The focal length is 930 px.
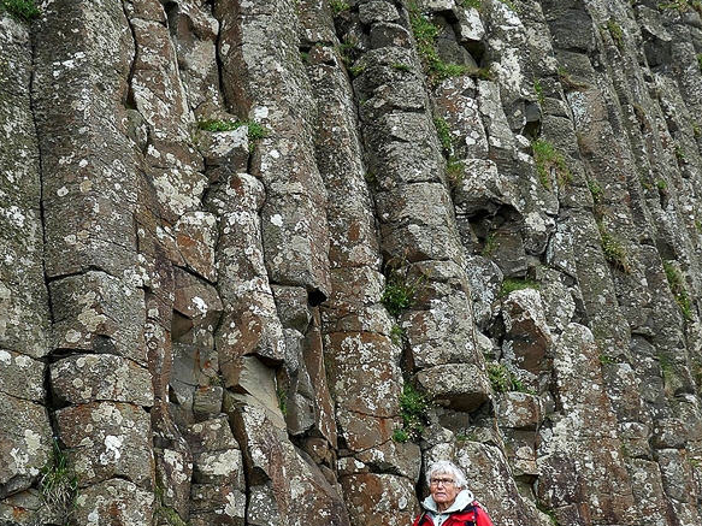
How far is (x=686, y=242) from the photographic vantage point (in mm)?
23918

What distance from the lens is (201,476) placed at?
985 centimetres

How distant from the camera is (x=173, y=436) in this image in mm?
9713

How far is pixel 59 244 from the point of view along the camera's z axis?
9364mm

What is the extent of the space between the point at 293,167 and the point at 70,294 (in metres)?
4.37

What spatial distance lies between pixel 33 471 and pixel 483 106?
37.4 ft

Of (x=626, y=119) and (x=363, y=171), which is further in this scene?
(x=626, y=119)

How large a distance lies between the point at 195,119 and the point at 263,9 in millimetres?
2300

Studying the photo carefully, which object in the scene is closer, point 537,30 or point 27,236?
point 27,236

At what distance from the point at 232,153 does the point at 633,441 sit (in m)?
9.28

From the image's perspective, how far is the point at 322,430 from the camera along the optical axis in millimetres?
11657

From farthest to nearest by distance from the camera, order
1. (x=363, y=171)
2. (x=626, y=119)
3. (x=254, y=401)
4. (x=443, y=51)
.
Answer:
(x=626, y=119)
(x=443, y=51)
(x=363, y=171)
(x=254, y=401)

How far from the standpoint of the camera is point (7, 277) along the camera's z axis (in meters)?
8.95

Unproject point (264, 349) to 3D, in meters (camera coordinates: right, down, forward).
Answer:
(-1.04, 1.03, 10.93)

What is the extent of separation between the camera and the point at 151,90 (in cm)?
1144

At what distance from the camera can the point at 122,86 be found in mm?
10619

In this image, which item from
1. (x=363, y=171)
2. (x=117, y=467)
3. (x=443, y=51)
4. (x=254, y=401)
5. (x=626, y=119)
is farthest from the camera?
(x=626, y=119)

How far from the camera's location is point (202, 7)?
1340cm

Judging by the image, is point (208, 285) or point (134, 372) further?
point (208, 285)

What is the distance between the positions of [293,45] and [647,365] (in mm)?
9770

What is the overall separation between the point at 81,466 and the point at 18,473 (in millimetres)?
566

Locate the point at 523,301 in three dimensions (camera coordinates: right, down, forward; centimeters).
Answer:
(280, 63, 1548)

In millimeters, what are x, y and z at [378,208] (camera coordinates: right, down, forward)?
(416, -853, 14642)
